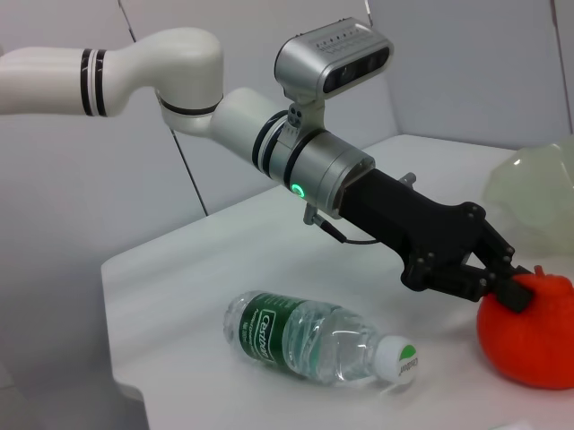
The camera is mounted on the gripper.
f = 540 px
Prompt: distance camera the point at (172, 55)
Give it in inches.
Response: 17.4

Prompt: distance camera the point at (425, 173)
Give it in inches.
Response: 31.7

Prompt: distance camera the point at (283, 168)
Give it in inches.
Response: 17.0

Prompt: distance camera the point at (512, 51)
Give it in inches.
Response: 28.0

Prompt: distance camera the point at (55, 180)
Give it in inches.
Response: 33.5

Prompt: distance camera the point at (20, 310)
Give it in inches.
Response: 34.5

